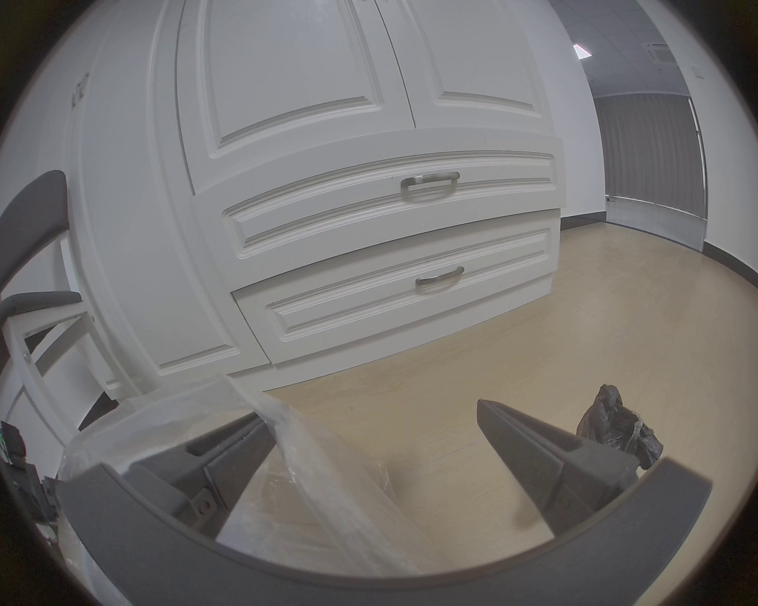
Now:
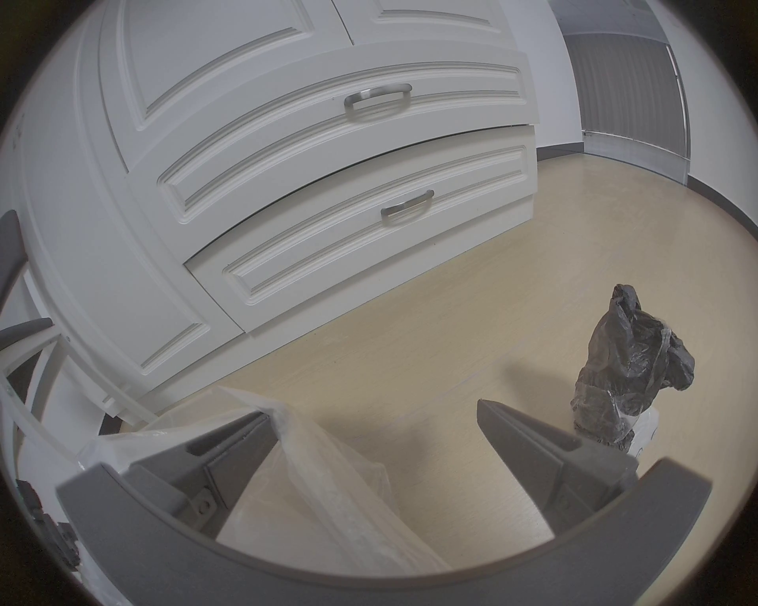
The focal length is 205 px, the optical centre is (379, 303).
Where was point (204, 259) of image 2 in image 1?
[251, 292]
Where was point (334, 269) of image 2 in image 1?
[365, 324]
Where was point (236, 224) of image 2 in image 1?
[288, 270]
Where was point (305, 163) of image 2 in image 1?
[359, 231]
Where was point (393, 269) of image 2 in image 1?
[417, 331]
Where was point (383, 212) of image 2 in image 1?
[417, 282]
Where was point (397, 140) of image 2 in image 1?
[440, 221]
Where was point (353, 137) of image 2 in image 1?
[404, 215]
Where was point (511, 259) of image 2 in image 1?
[525, 334]
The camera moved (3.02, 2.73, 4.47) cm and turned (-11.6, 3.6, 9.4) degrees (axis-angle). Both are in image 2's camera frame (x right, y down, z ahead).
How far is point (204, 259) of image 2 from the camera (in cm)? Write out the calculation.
In image 1: (251, 292)
Lens distortion: too large to triangulate
Depth ≈ 27.1 cm
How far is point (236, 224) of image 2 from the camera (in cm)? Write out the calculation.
In image 1: (288, 270)
Lens distortion: too large to triangulate
Depth ≈ 26.4 cm
